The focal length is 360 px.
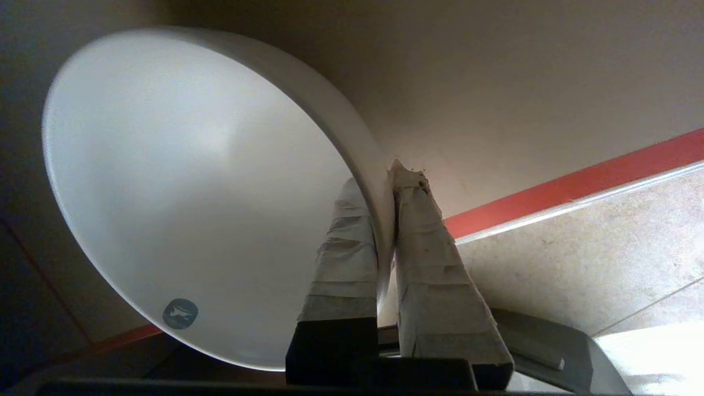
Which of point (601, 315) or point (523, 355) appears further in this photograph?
point (601, 315)

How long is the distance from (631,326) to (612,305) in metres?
0.046

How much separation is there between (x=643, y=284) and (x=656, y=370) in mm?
171

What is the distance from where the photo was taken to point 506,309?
2.242 ft

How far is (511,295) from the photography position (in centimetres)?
66.9

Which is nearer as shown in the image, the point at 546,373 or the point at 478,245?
the point at 546,373

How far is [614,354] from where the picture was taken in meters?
0.622

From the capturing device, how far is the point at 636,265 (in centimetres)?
55.9

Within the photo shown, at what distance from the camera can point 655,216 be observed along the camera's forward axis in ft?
1.727

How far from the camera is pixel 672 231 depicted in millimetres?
523

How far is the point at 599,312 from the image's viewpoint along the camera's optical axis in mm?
609

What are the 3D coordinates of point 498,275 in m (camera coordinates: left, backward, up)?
(-0.273, -0.667, -0.143)

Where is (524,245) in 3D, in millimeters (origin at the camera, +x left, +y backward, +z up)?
(-304, -627, -82)

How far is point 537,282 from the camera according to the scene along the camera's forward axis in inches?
25.18

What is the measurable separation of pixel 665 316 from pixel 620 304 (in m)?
0.062

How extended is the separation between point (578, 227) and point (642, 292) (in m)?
0.144

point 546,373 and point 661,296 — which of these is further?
point 661,296
